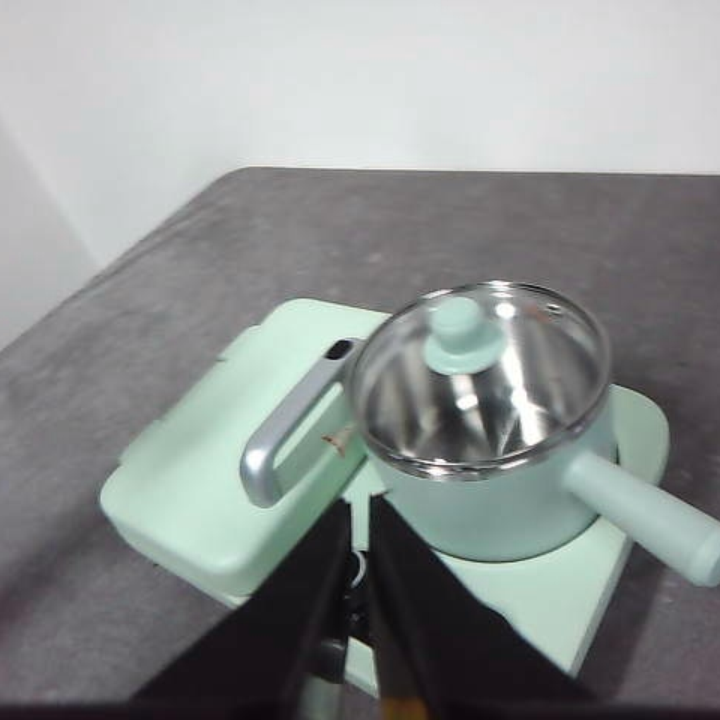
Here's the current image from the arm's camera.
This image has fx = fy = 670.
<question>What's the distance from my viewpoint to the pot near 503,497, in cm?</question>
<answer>36.2</answer>
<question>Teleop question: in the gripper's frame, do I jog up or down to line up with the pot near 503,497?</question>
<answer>down</answer>
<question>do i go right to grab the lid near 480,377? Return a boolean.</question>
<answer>true</answer>
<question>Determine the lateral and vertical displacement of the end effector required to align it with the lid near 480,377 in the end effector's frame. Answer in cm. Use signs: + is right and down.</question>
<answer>(7.1, 8.0)</answer>
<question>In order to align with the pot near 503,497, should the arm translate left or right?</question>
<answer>right</answer>
